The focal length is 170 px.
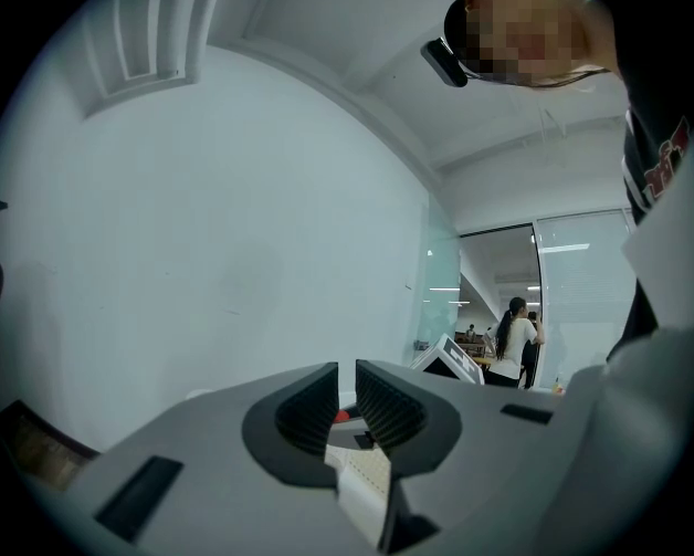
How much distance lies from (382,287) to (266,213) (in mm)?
764

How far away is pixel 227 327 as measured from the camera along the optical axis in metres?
0.534

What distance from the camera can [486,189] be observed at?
1.614m

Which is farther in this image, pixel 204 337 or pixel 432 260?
pixel 432 260

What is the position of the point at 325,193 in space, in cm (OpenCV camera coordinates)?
(-11.3, -43.7, 81.0)

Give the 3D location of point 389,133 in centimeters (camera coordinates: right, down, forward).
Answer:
(46.5, -160.9, 147.7)

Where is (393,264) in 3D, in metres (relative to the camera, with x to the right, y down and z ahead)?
(0.321, -0.091, 1.112)

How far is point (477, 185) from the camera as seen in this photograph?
67.48 inches

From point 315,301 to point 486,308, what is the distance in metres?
4.768

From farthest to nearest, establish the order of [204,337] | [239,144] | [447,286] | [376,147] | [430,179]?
1. [430,179]
2. [447,286]
3. [376,147]
4. [239,144]
5. [204,337]

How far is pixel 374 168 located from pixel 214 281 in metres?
1.158

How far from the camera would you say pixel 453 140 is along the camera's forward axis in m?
1.595

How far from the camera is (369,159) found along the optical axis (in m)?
1.026

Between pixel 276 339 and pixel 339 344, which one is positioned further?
pixel 339 344

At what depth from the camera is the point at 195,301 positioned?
472 millimetres

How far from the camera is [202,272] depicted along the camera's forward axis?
1.620 ft

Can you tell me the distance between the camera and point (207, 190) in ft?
1.618

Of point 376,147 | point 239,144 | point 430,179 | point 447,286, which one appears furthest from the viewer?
point 430,179

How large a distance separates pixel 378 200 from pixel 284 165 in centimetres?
62.7

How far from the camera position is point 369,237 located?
0.984 m

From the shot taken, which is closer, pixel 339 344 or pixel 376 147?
pixel 339 344

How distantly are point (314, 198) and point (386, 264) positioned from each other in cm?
59.2

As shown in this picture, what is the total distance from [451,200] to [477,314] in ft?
10.932
